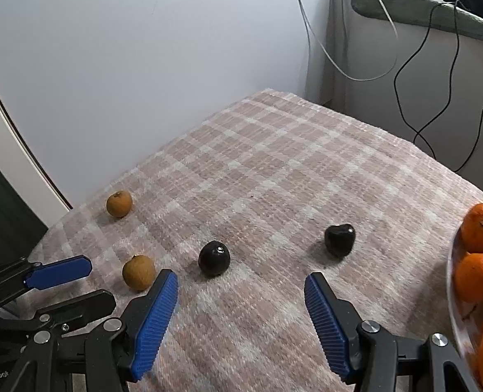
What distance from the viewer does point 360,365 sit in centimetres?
5.8

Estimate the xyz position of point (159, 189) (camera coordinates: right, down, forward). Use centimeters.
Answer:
(-8.7, -0.8, 25.9)

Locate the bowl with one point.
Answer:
(456,314)

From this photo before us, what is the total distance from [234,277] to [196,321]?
0.143 feet

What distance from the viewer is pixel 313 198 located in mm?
226

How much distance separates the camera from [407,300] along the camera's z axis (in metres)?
0.145

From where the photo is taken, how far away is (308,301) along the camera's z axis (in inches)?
4.33

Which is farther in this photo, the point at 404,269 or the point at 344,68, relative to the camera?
the point at 344,68

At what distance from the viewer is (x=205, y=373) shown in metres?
0.133

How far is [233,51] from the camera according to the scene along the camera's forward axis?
1.135ft

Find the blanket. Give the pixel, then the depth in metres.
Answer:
[278, 181], 0.245 metres

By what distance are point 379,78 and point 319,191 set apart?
413 millimetres

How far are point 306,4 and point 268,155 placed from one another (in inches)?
14.38

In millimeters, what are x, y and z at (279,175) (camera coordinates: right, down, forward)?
(38, -20, 250)

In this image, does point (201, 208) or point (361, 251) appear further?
point (201, 208)

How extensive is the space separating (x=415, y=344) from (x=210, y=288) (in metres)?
0.143

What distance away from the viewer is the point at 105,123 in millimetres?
270

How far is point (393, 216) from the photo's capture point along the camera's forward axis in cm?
19.8

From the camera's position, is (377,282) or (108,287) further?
(108,287)
